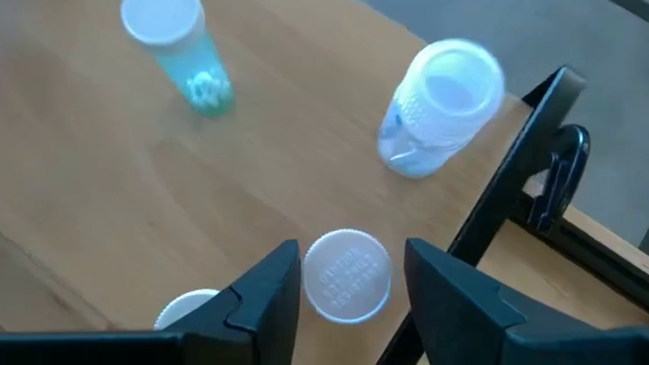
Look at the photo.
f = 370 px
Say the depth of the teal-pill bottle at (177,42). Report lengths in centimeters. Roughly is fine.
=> 12 centimeters
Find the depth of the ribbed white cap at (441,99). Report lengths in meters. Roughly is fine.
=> 0.12 meters
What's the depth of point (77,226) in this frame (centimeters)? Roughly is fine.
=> 16 centimeters
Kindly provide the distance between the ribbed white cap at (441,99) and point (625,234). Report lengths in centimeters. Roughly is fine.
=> 139 centimeters
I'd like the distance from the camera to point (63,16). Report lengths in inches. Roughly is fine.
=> 7 inches
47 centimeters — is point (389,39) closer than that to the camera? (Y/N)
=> Y
